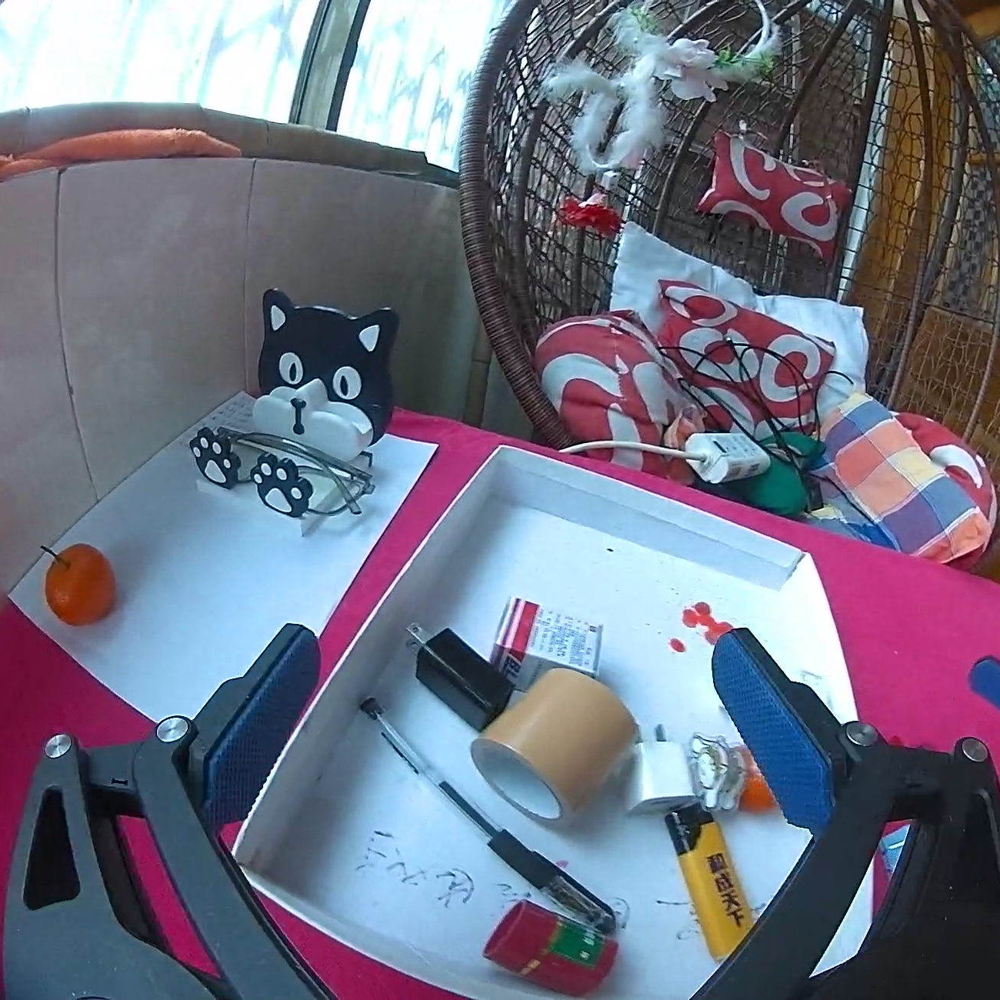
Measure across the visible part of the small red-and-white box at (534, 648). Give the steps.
Physical size ≈ 5.0 cm
Opposite edges: (496, 635), (598, 670)
Size in the image = sqrt((598 - 496)^2 + (670 - 635)^2) = 108 px
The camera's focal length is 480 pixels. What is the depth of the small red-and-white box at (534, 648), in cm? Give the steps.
Distance = focal length * physical size / size in the image = 480 * 5.0 / 108 = 22.2 cm
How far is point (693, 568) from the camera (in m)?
0.332
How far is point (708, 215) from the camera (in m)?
0.711
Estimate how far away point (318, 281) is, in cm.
46.3
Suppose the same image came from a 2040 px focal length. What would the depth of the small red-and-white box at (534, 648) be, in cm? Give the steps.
Distance = focal length * physical size / size in the image = 2040 * 5.0 / 108 = 94.4 cm
